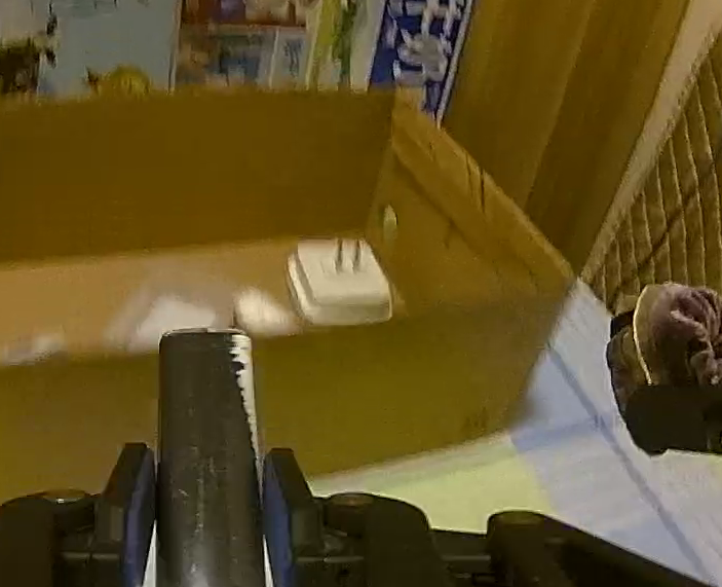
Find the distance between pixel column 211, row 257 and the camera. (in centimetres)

About 54.5 centimeters

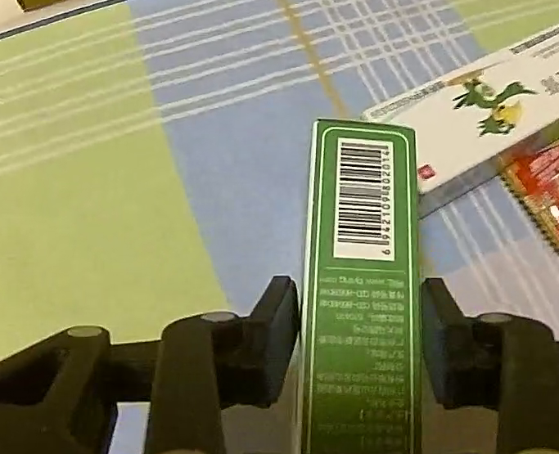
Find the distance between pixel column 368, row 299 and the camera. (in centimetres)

About 14.5 centimeters

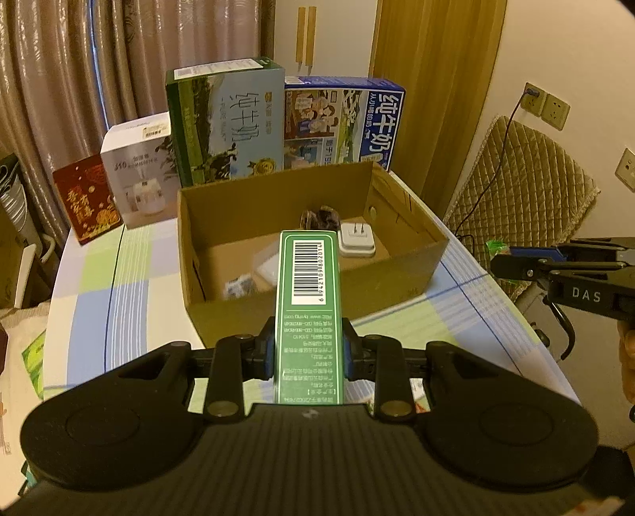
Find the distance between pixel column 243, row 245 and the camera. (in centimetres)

About 51.5 centimeters

